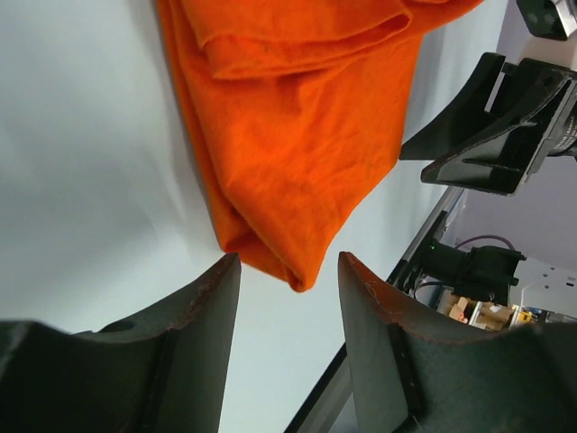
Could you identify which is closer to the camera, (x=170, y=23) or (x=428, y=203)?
(x=170, y=23)

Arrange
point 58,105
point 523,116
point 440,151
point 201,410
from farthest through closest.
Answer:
1. point 440,151
2. point 523,116
3. point 58,105
4. point 201,410

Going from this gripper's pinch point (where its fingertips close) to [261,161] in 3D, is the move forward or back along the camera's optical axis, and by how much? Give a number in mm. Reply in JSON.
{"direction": "forward", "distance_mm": 27}

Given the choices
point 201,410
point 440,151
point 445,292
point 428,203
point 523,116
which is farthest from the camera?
point 445,292

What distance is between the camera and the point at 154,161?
0.144 metres

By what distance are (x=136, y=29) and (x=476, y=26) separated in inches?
18.78

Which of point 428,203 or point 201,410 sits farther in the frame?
point 428,203

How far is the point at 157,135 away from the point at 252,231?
0.230 feet

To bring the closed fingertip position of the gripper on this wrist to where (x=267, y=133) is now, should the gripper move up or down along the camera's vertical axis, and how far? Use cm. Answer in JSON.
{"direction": "up", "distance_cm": 5.5}

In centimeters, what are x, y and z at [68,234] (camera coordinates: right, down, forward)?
(-7.8, 0.9, 12.4)

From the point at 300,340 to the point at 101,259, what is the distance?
234mm

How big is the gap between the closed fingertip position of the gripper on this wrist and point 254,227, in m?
0.028

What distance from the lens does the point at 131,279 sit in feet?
0.499

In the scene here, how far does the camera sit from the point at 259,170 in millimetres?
176

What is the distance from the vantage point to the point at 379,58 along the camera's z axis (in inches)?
8.97

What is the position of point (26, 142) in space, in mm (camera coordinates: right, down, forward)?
(-79, -20, 105)

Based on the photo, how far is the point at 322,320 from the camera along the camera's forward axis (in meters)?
0.359

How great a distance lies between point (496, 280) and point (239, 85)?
0.533 m

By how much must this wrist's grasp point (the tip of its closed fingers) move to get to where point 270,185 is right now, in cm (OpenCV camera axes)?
(-0.8, -3.1, 3.4)

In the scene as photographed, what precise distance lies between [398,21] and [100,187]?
16.5 centimetres

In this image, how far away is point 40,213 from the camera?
11.4 cm

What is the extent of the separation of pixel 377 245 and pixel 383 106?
203 millimetres

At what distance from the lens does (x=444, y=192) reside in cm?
64.4

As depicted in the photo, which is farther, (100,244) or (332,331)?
(332,331)

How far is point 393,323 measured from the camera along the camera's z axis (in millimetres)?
75

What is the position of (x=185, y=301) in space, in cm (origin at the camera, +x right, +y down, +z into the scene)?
(-2.7, 2.4, 9.1)

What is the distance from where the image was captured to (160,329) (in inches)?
2.77
